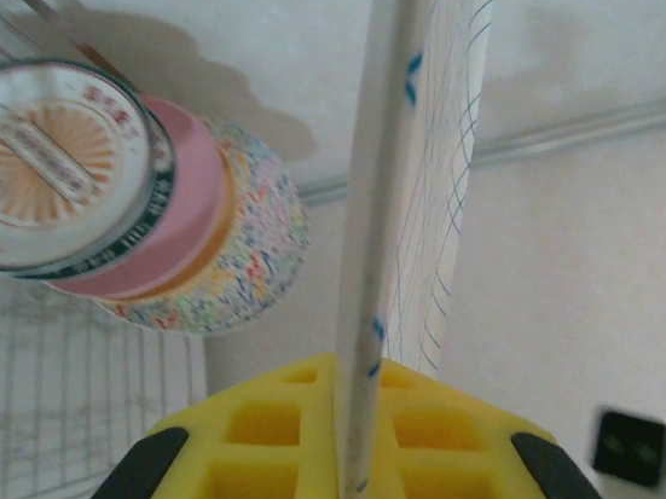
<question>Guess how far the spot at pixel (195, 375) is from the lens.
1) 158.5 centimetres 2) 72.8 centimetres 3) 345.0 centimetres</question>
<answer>2) 72.8 centimetres</answer>
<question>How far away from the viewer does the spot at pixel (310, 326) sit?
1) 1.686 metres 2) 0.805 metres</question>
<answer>2) 0.805 metres</answer>
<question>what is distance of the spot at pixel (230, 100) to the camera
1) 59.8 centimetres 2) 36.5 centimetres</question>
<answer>1) 59.8 centimetres</answer>
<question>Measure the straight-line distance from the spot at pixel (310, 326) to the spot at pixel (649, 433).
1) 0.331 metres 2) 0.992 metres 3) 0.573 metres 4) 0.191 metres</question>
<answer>3) 0.573 metres</answer>
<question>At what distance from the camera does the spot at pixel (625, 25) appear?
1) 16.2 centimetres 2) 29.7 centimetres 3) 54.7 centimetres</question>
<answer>3) 54.7 centimetres</answer>
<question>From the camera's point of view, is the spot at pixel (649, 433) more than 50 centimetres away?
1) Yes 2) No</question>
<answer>2) No</answer>
